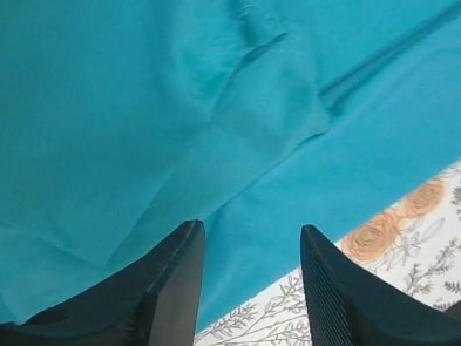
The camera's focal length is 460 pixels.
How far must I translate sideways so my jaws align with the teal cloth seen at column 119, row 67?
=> left: 5.2 cm
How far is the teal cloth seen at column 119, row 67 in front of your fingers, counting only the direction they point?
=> 6.9 cm
